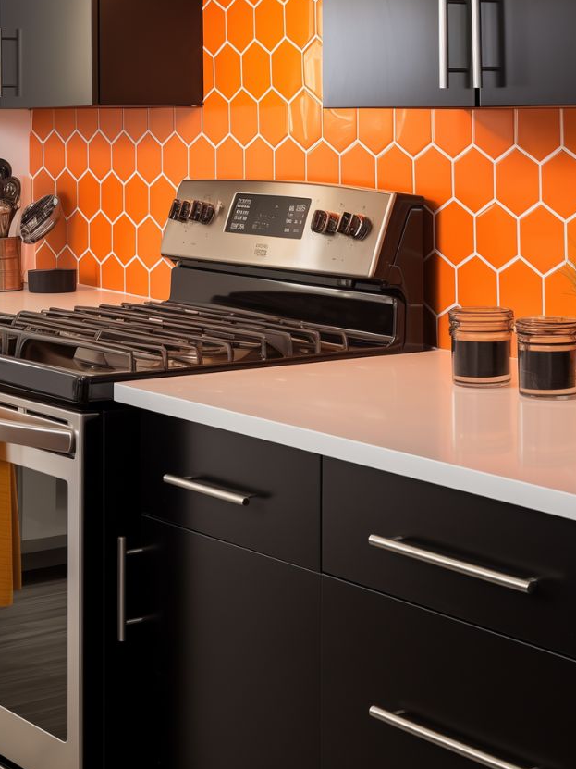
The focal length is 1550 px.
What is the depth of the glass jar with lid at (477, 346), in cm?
247.9
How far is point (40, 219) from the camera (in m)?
3.87
